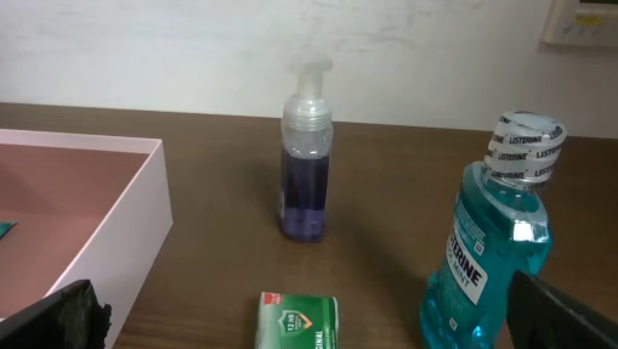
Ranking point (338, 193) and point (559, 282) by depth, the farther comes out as point (338, 193).
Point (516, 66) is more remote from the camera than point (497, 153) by 38.8cm.
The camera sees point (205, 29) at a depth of 56.2cm.
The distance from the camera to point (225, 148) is 52.7cm.
